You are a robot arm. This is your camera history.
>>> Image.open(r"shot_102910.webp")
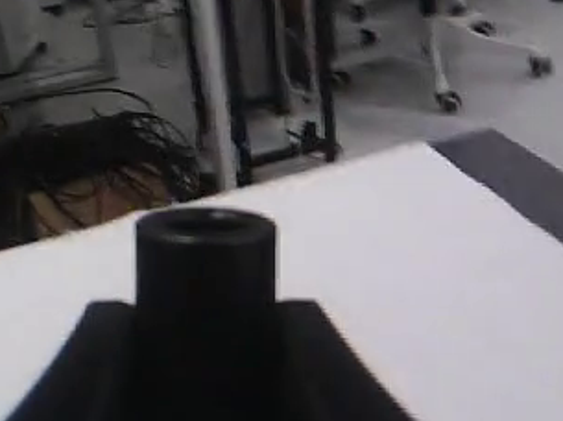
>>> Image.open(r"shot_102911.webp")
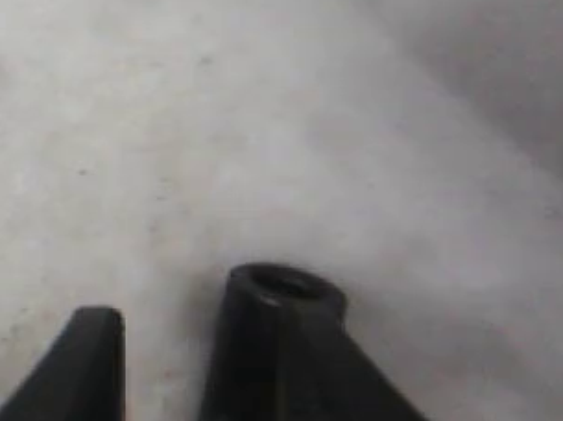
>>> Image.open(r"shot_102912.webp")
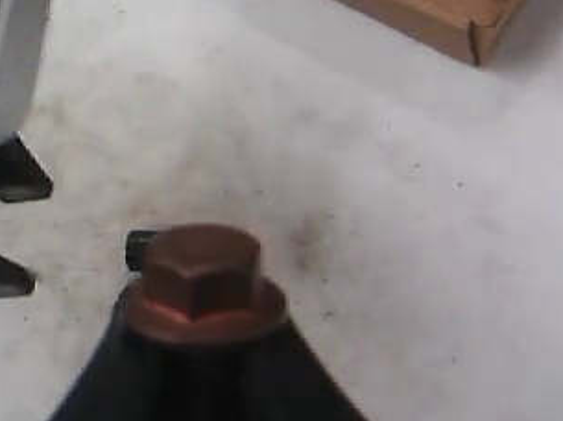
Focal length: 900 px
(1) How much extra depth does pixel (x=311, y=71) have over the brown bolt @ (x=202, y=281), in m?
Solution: 0.30 meters
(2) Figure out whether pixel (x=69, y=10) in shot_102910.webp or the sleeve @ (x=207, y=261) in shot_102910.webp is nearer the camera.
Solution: The sleeve @ (x=207, y=261) in shot_102910.webp
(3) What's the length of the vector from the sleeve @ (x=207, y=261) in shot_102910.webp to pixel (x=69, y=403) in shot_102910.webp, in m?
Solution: 0.02 meters
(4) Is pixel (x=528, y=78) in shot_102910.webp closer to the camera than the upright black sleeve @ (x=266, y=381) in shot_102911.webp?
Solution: No
